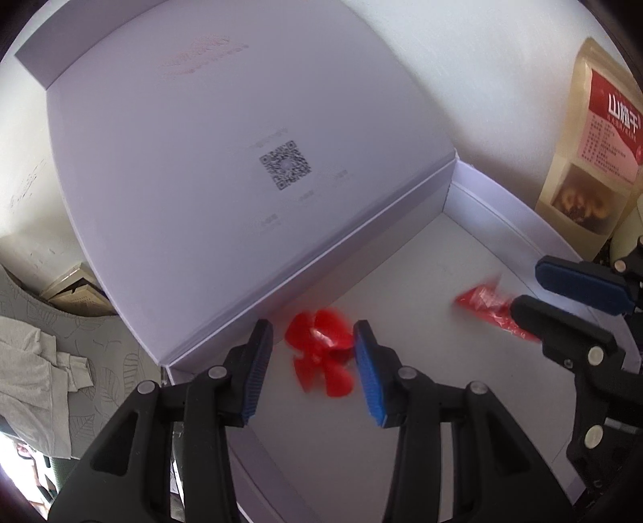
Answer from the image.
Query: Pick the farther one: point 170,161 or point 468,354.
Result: point 468,354
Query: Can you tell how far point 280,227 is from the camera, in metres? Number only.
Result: 0.111
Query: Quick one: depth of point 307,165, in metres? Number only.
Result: 0.112
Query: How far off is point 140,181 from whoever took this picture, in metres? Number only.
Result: 0.092
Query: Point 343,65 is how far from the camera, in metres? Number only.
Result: 0.111
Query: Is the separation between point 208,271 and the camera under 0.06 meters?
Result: No.
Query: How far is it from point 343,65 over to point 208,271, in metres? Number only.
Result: 0.135
